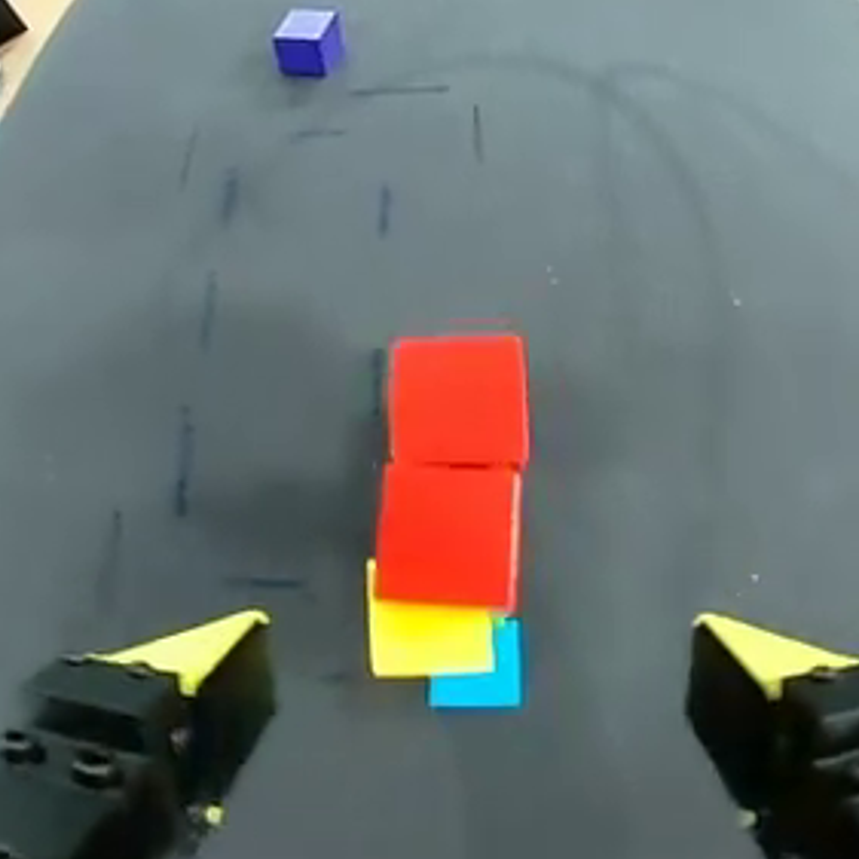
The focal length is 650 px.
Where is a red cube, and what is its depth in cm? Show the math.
Pixel: (460, 389)
Edges: (389, 401), (527, 401)
Apparent span = 527 - 389 = 138 px
True span ~ 3.1 cm
Distance = focal length * true span / apparent span = 650 * 3.1 / 138 = 14.6 cm
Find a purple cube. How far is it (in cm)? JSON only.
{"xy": [310, 35], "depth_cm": 31.9}
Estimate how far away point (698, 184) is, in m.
0.321
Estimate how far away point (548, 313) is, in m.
0.288
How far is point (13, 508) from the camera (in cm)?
24.5
